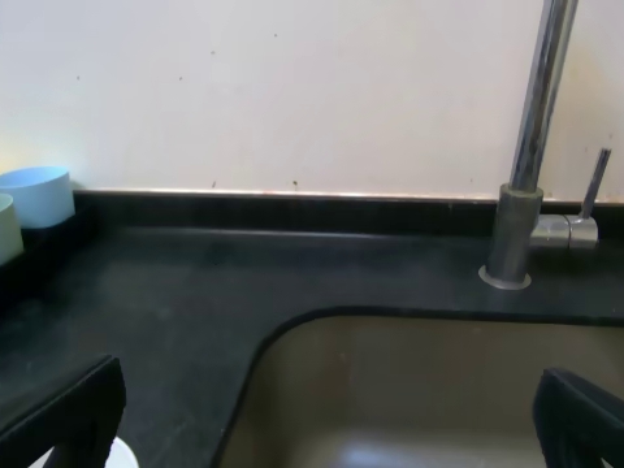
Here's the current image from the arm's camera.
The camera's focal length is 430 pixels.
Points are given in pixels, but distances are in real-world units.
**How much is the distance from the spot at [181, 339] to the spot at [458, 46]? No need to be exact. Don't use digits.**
thirty-seven centimetres

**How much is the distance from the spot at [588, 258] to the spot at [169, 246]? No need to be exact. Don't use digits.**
forty-six centimetres

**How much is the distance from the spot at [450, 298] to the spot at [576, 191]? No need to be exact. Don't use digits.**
twenty-two centimetres

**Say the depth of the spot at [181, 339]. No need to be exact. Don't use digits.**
thirty-five centimetres

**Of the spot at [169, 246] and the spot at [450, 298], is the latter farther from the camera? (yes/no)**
no

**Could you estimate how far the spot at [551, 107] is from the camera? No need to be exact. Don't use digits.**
thirty-three centimetres

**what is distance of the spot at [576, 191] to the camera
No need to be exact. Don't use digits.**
forty-six centimetres

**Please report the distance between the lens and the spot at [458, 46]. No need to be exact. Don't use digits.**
forty-one centimetres

